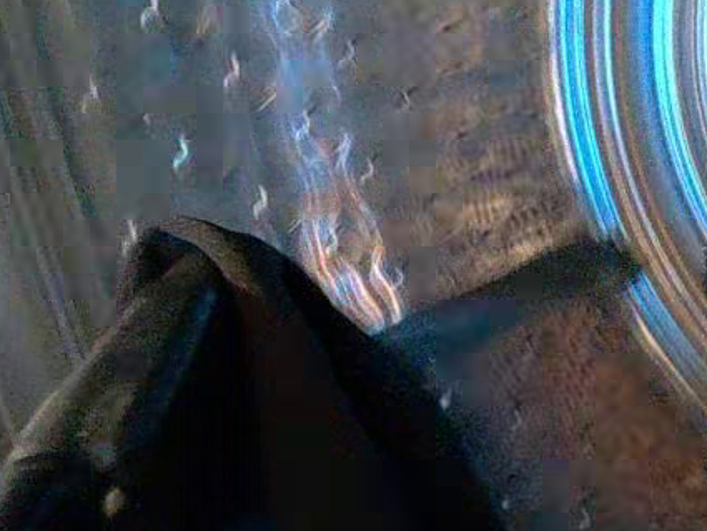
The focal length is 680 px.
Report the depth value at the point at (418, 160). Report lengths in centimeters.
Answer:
Roughly 40.4 cm.
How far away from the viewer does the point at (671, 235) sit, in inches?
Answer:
Close to 17.1 in.
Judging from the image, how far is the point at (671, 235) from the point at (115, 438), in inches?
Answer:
Close to 17.4 in.
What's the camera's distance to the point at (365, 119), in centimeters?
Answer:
Depth: 37.8 cm.
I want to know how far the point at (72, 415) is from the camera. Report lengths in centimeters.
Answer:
6.3 cm.
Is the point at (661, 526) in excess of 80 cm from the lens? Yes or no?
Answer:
no
